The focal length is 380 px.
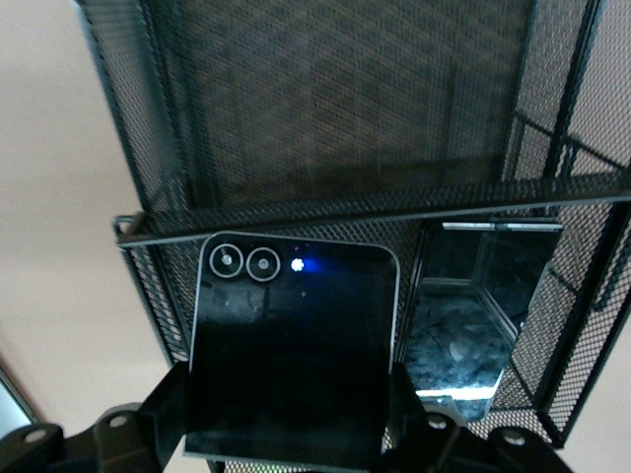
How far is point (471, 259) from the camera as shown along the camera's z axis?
0.633ft

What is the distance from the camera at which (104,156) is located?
0.29 metres

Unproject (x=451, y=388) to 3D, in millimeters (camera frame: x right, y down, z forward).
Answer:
(85, 97, 243)

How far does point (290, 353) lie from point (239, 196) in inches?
7.73

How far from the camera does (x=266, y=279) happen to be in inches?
5.48

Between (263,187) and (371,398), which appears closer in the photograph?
(371,398)

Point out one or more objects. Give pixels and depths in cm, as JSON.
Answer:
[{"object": "square black flip phone", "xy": [294, 349], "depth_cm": 14.0}, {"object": "long black slab phone", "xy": [473, 315], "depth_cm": 21.3}]

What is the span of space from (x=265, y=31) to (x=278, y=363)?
0.22 metres

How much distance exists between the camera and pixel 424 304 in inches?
8.19

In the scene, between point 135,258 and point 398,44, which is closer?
point 135,258

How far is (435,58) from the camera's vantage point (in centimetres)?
26.9

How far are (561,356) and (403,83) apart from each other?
0.22 meters

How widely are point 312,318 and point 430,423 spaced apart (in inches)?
2.04

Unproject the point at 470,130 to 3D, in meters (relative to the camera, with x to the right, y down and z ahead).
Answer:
(0.120, -0.084, 0.298)

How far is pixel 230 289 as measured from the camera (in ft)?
0.46

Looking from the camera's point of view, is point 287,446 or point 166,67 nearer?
point 287,446

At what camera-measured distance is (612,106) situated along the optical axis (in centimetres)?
19.6

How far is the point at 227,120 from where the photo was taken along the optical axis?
0.28m
